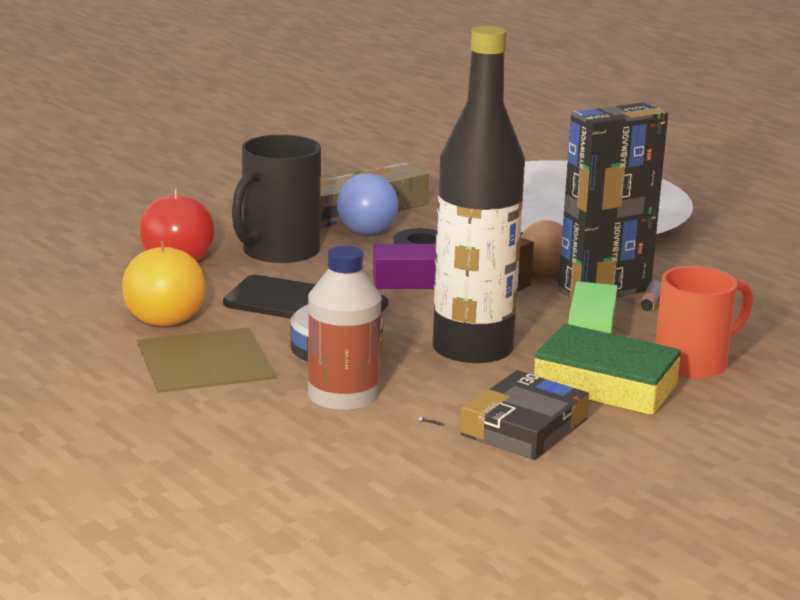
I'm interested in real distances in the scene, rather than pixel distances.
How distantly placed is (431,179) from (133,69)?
2.011ft

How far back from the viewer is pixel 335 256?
1.359 m

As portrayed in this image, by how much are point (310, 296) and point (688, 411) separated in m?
0.343

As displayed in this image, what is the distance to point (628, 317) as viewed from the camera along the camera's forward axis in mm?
1588

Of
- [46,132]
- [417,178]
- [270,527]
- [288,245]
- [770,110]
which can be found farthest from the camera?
[770,110]

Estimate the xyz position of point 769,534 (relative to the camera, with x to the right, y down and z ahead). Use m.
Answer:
(0.280, 0.178, 1.226)

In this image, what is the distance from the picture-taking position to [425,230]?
68.31 inches

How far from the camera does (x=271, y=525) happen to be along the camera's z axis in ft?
3.997

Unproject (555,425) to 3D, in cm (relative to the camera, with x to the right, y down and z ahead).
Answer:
(12.8, 10.4, 133.6)

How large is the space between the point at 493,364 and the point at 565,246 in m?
0.191

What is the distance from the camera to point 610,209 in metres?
1.585

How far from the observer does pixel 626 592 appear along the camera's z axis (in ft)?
3.772

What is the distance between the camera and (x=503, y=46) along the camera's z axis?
4.577 feet

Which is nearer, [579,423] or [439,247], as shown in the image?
[579,423]

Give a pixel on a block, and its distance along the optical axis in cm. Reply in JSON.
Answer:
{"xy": [593, 306], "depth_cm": 151.8}

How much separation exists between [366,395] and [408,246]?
29.2 cm

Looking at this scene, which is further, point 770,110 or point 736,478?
point 770,110

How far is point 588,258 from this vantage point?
5.232 feet
